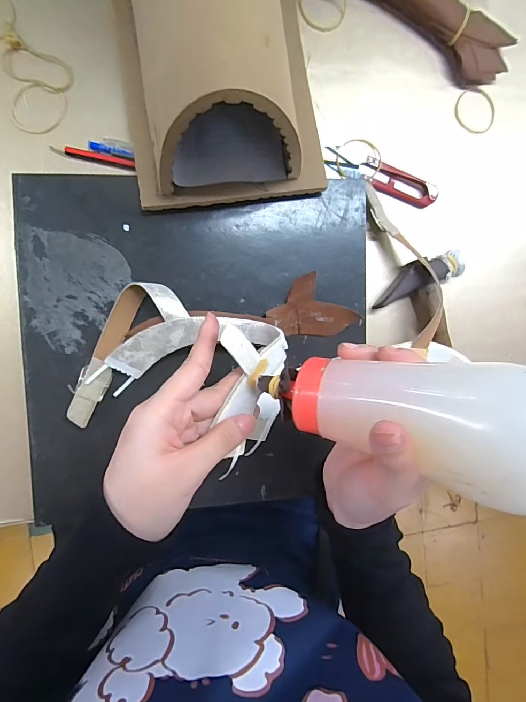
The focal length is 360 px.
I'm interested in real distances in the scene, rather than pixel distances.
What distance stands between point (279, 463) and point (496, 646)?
4.883 feet

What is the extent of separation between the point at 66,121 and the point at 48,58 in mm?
53

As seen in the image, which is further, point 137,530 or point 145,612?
point 145,612

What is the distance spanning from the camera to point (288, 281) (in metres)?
0.335

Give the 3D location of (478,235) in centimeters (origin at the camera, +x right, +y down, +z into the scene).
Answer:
(22.8, -12.3, 38.6)

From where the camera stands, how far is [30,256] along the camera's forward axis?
0.302 m

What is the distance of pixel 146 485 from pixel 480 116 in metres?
0.464

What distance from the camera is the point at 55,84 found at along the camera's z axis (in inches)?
12.45

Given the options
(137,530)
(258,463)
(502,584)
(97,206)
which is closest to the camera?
(137,530)

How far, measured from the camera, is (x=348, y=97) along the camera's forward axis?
1.162 feet

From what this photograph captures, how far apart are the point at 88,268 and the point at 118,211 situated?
0.180ft

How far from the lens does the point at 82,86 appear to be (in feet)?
1.051

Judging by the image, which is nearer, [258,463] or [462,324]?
[258,463]

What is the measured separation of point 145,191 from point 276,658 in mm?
352

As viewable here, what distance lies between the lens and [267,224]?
328 mm

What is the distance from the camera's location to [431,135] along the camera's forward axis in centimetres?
37.0

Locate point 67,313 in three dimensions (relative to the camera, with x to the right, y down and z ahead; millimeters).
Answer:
(-167, -32, 311)

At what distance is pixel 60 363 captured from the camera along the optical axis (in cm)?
31.2

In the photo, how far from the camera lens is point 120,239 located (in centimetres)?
31.2

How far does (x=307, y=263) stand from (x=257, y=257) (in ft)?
0.152

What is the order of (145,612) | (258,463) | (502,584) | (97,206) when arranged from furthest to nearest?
(502,584), (258,463), (97,206), (145,612)

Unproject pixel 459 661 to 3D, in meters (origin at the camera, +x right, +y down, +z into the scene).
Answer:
(0.695, 1.093, 1.286)

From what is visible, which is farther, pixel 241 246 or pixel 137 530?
pixel 241 246
